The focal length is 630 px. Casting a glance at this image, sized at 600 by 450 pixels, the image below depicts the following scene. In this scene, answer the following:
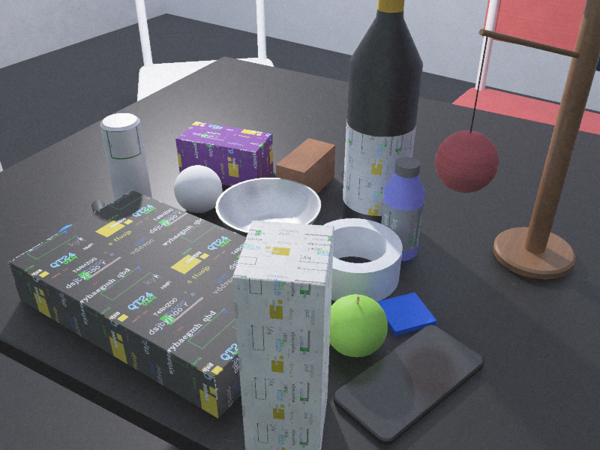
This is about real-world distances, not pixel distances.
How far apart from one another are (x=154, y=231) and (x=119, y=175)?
0.147 m

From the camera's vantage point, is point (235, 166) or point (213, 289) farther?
point (235, 166)

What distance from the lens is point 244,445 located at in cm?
58.0

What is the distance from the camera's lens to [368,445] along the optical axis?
58.1cm

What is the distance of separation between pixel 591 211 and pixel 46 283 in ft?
2.422

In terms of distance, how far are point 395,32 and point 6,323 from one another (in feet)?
1.814

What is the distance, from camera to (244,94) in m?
1.262

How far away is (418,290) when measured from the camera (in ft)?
2.500

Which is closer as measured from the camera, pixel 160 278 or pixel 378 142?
pixel 160 278

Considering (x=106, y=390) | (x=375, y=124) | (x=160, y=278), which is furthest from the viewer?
(x=375, y=124)

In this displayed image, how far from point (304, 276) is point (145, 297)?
0.882ft

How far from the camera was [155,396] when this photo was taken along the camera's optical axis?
24.70 inches

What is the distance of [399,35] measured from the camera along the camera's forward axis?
713mm

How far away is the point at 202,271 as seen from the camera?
69.9 cm

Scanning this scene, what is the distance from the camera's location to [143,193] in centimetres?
89.3

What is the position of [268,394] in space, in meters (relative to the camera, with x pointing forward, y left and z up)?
(0.521, 0.026, -0.141)

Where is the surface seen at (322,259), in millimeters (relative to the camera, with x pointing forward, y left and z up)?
(471, -17, -26)
